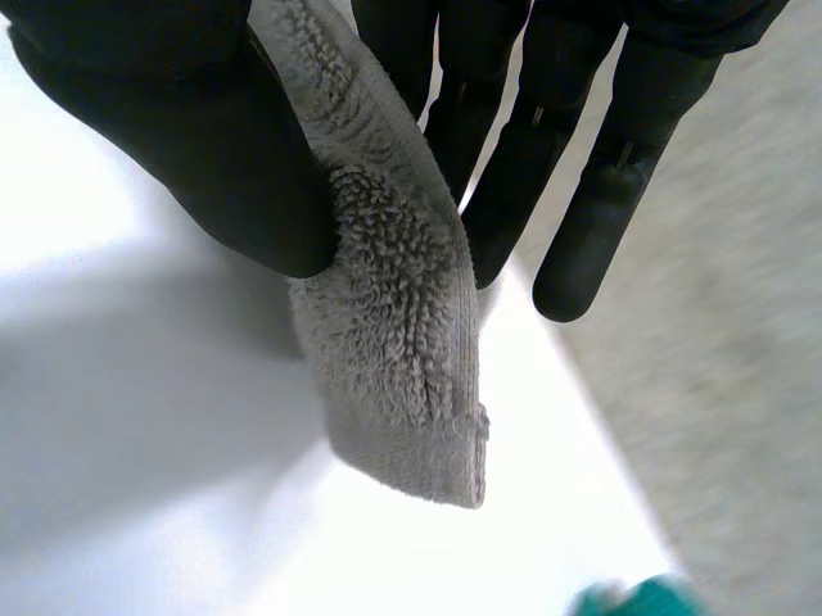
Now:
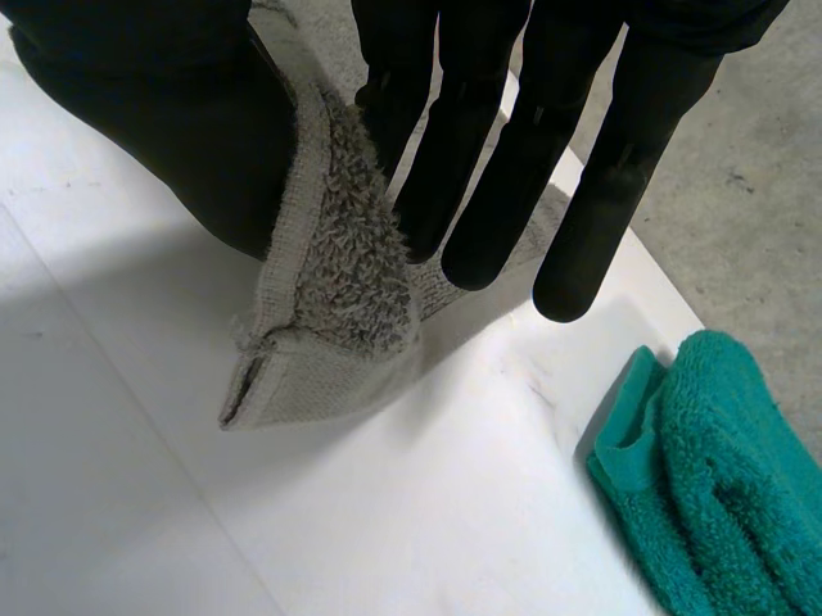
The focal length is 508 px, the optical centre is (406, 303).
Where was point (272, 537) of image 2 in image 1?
out of view
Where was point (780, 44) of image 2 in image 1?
[754, 272]
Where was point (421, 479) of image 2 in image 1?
out of view
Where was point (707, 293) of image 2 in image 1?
[662, 494]
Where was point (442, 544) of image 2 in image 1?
out of view
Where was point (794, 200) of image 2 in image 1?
[756, 422]
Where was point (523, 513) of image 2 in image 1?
out of view
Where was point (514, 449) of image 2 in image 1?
out of view
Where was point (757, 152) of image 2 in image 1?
[725, 366]
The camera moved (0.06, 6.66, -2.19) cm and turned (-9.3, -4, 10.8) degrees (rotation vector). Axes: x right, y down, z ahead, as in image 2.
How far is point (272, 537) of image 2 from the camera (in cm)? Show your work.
In image 1: out of view, so can't triangulate
Depth ≈ 12.7 cm
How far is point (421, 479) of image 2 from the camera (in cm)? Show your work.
In image 1: out of view, so can't triangulate
Depth ≈ 16.4 cm
